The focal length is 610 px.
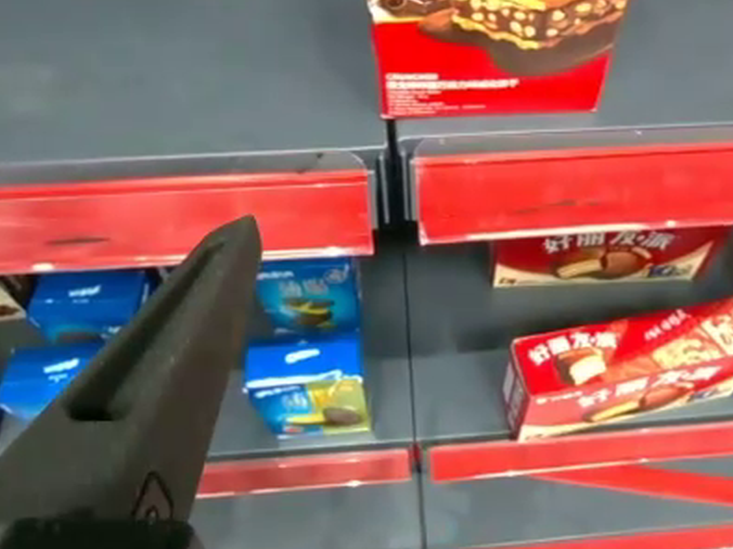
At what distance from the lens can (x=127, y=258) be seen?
0.28m

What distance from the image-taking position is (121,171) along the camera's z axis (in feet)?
0.93

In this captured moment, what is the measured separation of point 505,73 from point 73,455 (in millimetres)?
210

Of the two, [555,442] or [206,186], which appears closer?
[206,186]

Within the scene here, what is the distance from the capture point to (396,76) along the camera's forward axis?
0.790ft

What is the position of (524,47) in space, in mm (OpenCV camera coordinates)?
(61, -89, 227)

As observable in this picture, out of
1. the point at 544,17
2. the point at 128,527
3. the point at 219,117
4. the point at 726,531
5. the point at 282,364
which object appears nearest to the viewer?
the point at 128,527

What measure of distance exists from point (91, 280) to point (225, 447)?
0.19 metres

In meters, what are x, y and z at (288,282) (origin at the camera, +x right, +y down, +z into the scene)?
(-0.069, 0.008, 0.568)

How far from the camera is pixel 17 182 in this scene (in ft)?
0.95

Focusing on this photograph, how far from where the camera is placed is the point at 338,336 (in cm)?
51.9

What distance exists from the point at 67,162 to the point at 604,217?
23.9 centimetres

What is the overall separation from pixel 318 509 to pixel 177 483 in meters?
0.81

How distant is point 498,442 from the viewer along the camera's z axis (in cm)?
57.3

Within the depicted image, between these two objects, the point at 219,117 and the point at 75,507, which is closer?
the point at 75,507

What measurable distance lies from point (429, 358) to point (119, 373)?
55.0cm

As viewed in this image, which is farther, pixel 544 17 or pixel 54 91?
pixel 54 91

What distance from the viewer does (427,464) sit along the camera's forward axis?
1.935ft

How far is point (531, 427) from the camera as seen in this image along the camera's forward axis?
542mm

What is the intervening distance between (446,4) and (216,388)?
0.549ft

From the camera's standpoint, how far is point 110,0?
34.5 centimetres

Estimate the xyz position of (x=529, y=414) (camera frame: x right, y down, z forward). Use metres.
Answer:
(0.143, 0.123, 0.518)

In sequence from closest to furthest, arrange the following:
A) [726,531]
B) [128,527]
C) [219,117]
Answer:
[128,527] → [219,117] → [726,531]
